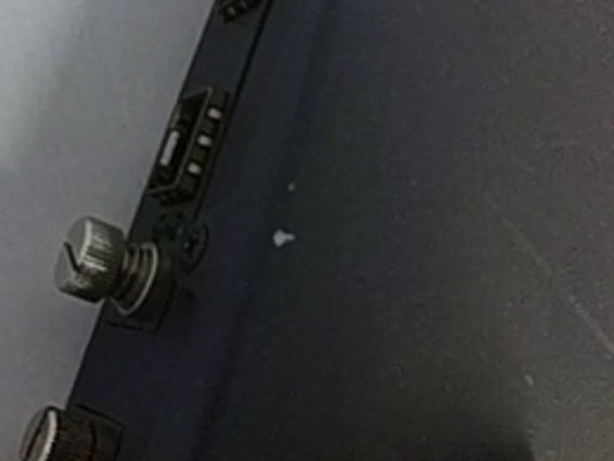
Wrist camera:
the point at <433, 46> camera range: 95 millimeters
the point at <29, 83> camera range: 110 millimeters
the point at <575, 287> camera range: 109 millimeters
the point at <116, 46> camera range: 118 millimeters
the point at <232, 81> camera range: 102 millimeters
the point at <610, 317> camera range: 114 millimeters
